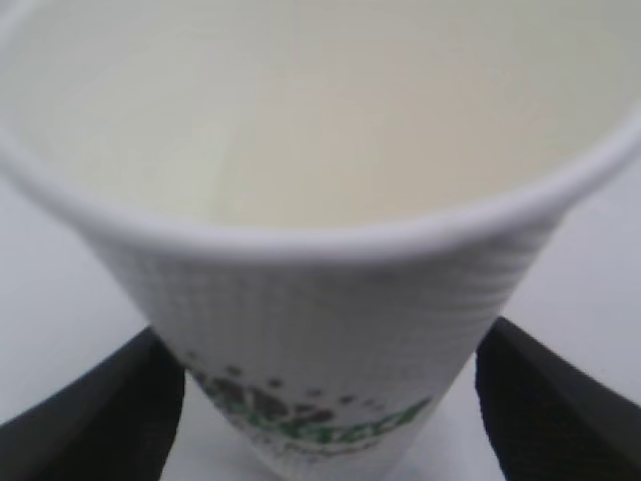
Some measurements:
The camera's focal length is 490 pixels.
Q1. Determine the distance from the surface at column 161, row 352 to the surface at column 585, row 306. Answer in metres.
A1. The distance is about 0.14 m.

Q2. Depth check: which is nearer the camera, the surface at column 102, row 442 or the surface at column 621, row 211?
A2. The surface at column 102, row 442, it seems.

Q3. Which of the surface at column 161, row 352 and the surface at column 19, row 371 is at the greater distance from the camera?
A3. The surface at column 19, row 371.

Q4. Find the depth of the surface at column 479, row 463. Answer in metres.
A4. The camera is 0.13 m from the surface at column 479, row 463.

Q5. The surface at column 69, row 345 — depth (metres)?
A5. I'd estimate 0.16 m.

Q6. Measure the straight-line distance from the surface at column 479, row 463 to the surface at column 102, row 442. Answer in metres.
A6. The distance is about 0.10 m.

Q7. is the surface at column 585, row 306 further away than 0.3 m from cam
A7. no

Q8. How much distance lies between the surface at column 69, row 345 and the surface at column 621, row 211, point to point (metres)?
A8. Roughly 0.21 m.

